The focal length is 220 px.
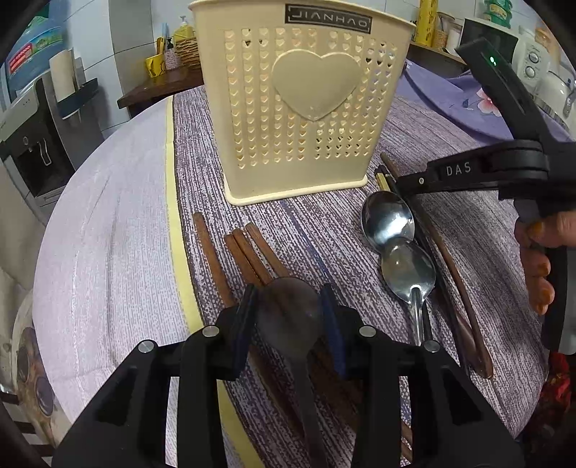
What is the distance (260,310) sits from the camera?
113 mm

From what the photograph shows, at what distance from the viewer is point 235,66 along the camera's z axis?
0.301ft

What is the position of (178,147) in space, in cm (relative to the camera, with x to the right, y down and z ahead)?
(-13.5, -10.5, 23.5)

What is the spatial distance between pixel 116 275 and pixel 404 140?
370mm

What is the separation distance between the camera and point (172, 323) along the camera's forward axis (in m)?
0.116

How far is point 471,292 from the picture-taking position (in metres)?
0.130

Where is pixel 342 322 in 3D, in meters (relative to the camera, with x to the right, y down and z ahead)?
(0.022, 0.036, 0.084)

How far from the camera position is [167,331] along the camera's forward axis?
113mm

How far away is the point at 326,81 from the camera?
0.362 feet

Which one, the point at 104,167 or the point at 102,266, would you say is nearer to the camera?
the point at 102,266

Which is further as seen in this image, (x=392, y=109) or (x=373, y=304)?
(x=392, y=109)

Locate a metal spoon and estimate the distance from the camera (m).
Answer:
[288,317], 0.108 m

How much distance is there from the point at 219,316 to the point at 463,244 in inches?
8.15

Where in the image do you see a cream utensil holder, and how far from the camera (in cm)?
(306, 107), 12.4 cm

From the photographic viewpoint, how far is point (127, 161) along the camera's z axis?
0.221m

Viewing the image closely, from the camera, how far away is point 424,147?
0.260 meters

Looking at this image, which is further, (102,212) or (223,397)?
(102,212)

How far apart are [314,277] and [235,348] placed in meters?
0.080

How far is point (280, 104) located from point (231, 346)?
5.12 inches
